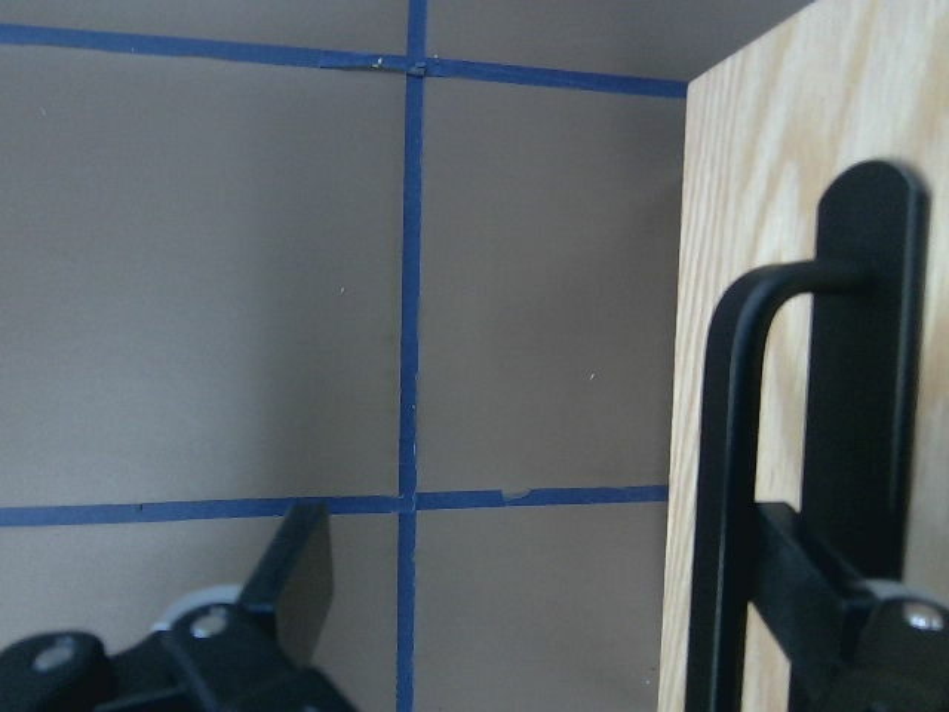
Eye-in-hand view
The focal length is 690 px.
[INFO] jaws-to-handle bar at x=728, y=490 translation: Right by 4 cm, then up by 2 cm, then back by 2 cm.
